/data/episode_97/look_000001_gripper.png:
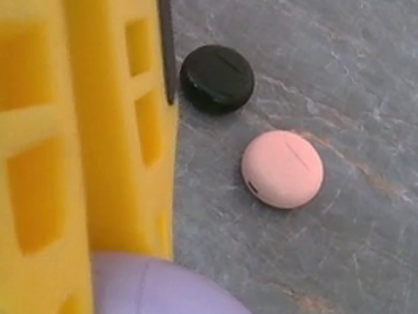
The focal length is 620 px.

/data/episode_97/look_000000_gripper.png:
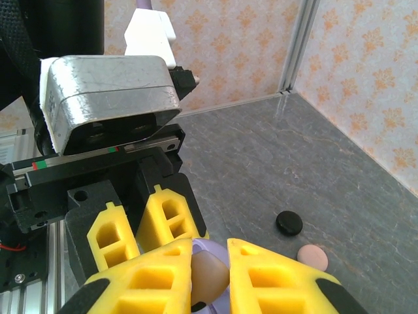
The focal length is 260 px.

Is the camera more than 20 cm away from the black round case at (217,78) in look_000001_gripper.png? Yes.
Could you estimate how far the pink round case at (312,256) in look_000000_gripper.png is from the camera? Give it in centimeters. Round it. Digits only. 43
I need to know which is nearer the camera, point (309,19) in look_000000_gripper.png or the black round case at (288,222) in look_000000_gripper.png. black round case at (288,222) in look_000000_gripper.png
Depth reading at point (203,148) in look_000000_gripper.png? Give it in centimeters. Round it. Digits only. 63
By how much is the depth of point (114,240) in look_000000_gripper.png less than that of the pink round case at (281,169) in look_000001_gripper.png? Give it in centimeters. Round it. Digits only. 25
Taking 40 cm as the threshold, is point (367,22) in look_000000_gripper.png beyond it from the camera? Yes.
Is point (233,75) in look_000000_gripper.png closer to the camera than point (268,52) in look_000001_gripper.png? No.
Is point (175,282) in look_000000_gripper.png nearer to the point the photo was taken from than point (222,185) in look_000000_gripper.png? Yes.
